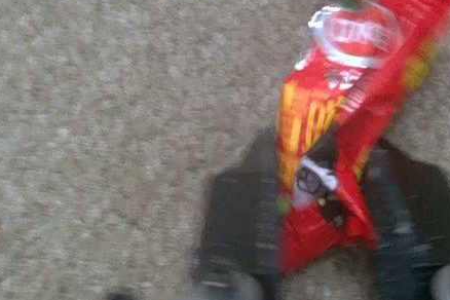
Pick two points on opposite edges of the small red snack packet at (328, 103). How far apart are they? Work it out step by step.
True size ≈ 2.5 cm
Edges: (282, 87), (387, 124)
Size in pixels = √((387 - 282)² + (124 - 87)²) = 111 px
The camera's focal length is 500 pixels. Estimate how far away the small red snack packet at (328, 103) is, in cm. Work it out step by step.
Distance = focal length · true size / size in pixels = 500 · 2.5 / 111 = 11.3 cm
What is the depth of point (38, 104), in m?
0.135
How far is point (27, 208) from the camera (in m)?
0.129
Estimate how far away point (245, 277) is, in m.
0.086
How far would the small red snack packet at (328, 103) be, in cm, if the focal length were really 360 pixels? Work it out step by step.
Distance = focal length · true size / size in pixels = 360 · 2.5 / 111 = 8.1 cm
